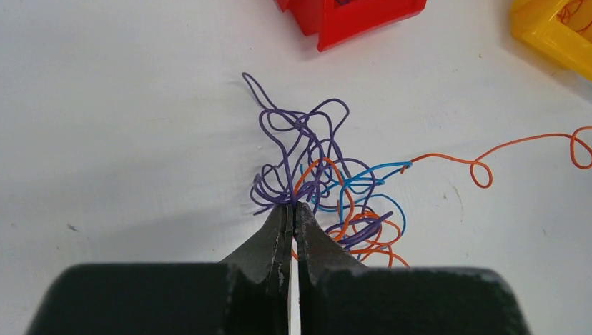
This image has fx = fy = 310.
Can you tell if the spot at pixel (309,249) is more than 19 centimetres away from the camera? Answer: No
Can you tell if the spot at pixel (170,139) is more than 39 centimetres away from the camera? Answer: No
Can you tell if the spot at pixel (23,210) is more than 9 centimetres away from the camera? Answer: Yes
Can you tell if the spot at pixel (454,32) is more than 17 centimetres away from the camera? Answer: Yes
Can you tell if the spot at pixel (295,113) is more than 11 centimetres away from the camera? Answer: Yes
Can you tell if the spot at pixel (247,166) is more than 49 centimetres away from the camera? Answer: No
